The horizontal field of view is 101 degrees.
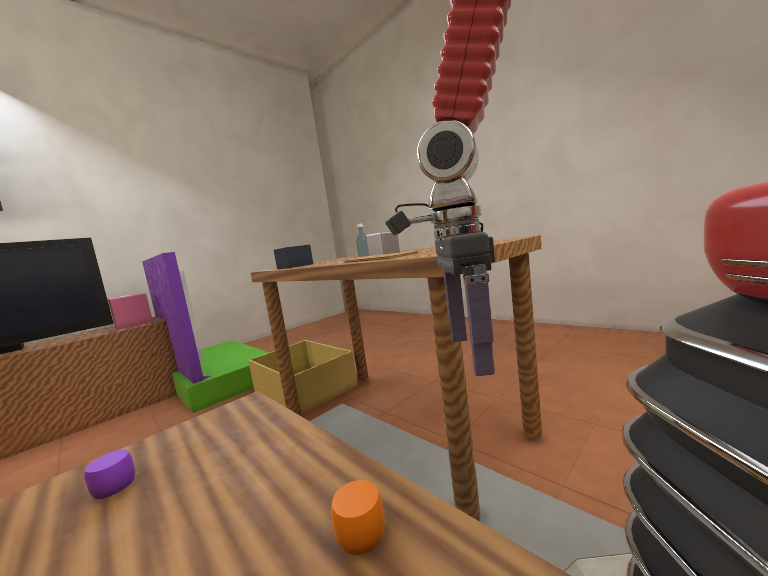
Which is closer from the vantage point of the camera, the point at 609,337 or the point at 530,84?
the point at 609,337

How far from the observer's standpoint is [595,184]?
85.64 inches

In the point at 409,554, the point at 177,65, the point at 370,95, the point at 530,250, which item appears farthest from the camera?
the point at 370,95

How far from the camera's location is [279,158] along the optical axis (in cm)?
359.6

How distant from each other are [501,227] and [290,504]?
264.1cm

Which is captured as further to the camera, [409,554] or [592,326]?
[592,326]

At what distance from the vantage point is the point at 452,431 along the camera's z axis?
84.3 cm

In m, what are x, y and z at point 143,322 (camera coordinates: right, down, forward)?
(-1.622, 0.233, 2.123)

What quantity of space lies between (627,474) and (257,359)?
6.456 feet

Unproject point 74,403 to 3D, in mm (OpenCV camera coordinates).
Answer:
(-1792, 669, 1822)

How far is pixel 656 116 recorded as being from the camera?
6.223 ft

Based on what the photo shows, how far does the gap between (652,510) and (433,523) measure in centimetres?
28.8

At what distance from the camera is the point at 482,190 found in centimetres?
275.9

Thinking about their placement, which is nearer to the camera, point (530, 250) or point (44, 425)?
point (530, 250)

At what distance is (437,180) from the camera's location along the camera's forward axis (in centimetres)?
40.8

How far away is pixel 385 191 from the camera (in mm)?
3573

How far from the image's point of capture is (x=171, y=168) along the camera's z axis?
2878 mm

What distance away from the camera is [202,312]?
3056mm

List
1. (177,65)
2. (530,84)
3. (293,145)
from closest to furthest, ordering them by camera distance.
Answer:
1. (530,84)
2. (177,65)
3. (293,145)

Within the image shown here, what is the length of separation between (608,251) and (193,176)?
3.570m

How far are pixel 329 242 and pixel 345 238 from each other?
27.4 cm

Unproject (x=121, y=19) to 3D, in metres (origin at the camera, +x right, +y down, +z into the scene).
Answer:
(-2.195, -2.245, 2.631)

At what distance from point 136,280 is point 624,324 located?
3.864m
